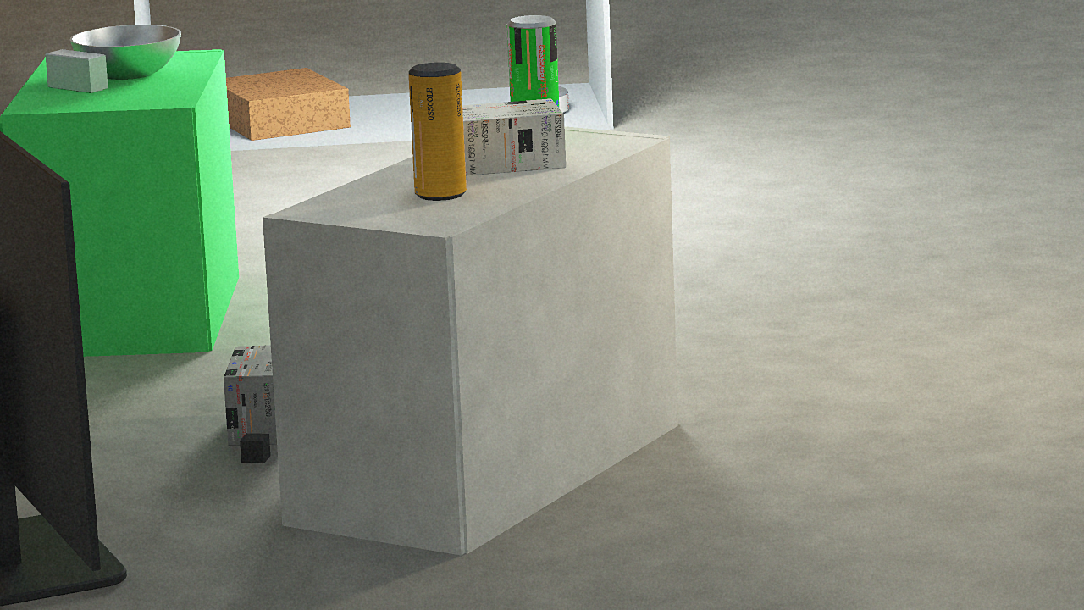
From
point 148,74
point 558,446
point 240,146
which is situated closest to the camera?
point 558,446

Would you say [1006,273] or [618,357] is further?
[1006,273]

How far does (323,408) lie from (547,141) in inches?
14.84

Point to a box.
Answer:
(513, 136)

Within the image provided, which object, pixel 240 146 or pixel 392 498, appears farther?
pixel 240 146

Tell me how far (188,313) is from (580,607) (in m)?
1.022

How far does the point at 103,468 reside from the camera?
3659mm

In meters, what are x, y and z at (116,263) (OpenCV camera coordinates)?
(-0.514, -0.051, 4.044)

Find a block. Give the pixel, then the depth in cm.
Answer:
(76, 71), 410.1 cm

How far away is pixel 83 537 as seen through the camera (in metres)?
3.098

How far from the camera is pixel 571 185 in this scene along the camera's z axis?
345.5 cm

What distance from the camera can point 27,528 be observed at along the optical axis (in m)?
3.448

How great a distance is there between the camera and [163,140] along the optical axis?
4001 mm

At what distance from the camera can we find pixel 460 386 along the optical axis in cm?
330.4

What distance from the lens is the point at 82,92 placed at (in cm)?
410.2

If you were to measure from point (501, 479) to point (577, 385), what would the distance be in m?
0.168

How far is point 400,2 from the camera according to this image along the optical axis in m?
6.238

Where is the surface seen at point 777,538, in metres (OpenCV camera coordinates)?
(0.237, 0.234, 3.358)

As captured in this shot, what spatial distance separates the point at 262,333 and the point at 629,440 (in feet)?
2.261
